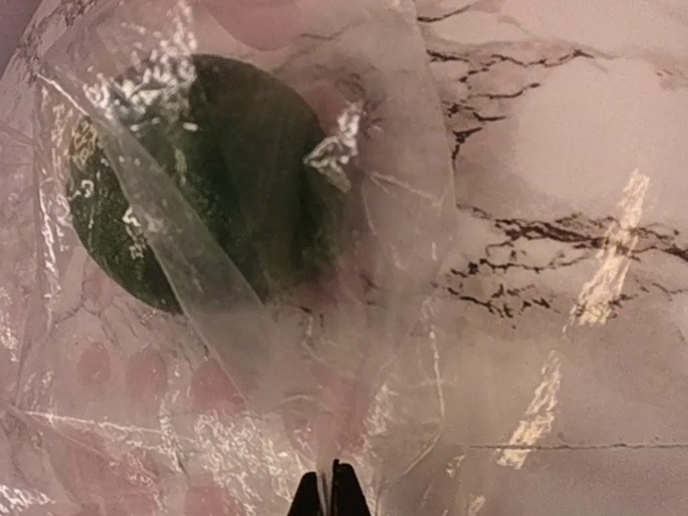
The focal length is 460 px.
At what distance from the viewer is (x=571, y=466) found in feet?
0.27

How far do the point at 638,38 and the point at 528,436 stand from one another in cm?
10.2

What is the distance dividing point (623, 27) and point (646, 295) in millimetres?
70

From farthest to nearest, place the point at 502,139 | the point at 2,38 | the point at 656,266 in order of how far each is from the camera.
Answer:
the point at 2,38 > the point at 502,139 > the point at 656,266

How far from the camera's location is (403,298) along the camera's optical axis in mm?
112

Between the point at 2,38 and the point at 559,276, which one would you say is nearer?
the point at 559,276

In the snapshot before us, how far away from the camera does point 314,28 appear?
0.494 ft

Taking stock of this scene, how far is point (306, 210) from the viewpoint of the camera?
0.12 meters

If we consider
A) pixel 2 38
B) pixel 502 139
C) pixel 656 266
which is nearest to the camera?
pixel 656 266

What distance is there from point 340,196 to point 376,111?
0.03m

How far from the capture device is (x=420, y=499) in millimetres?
98

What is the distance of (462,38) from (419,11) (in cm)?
2.0

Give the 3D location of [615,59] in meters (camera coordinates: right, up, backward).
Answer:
(0.070, 0.050, -0.096)

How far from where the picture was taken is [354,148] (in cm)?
12.6

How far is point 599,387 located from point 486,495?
3.5 cm

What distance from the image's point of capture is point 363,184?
0.12 m

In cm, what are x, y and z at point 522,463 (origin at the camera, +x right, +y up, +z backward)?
(4.0, -4.5, -8.9)

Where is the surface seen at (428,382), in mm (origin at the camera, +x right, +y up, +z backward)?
(20, -29, -105)

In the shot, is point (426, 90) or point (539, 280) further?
point (426, 90)

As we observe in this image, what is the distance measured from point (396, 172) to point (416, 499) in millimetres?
83

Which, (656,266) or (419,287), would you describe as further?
(419,287)

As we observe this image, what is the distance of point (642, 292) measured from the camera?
8.5cm

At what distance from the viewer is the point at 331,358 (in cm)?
11.3
